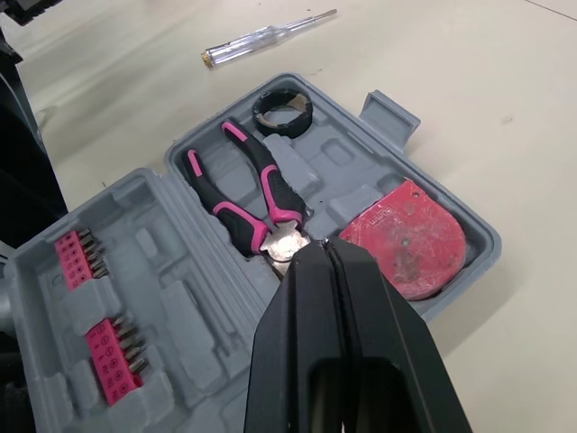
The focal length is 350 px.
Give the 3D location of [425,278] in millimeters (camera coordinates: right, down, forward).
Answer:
(66, 30, 173)

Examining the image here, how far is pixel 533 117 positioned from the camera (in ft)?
0.760

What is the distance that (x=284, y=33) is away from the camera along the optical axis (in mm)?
333

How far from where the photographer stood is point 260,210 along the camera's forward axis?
0.765 feet

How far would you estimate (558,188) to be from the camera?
20.4 centimetres

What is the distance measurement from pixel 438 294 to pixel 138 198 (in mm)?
207

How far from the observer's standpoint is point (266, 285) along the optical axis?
0.200m

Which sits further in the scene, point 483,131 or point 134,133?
point 134,133

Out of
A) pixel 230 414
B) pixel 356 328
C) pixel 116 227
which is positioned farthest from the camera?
pixel 116 227

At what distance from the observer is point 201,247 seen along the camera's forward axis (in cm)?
21.7

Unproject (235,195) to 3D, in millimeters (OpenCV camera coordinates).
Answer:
(-37, -15, 244)

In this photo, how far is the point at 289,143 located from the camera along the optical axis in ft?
0.817

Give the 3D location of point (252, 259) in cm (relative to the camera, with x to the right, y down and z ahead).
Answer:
(-2.2, 2.5, 21.1)

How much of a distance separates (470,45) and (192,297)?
27.6 centimetres

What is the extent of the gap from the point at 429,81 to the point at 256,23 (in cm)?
18.7

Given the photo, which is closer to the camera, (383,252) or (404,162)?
(383,252)

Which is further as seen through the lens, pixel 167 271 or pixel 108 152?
pixel 108 152

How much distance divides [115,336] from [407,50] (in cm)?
29.4

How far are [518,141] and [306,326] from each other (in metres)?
0.226

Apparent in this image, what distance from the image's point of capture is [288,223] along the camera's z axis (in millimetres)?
212

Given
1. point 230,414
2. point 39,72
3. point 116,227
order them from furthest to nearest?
1. point 39,72
2. point 116,227
3. point 230,414

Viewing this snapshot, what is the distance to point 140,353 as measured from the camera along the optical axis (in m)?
0.199

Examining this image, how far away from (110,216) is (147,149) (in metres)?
0.070
